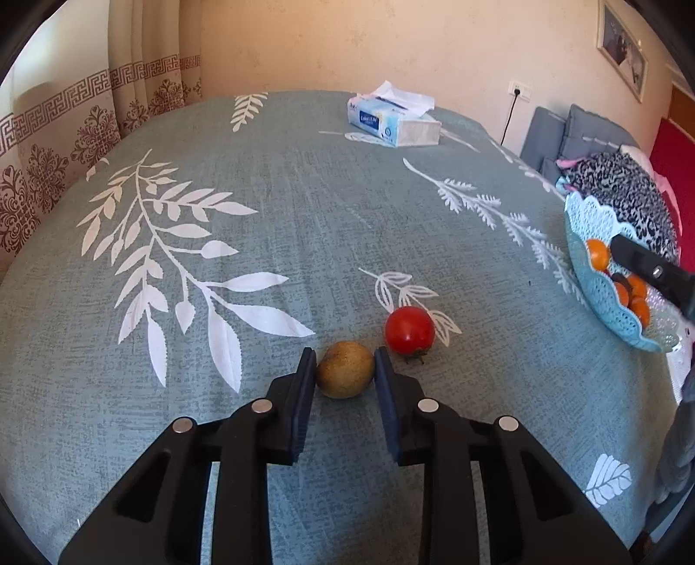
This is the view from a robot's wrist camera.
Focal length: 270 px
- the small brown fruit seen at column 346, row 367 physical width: 2.3 cm
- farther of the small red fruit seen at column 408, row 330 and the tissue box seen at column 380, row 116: the tissue box
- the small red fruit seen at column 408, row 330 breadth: 2.7 cm
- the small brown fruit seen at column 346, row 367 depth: 11.1 cm
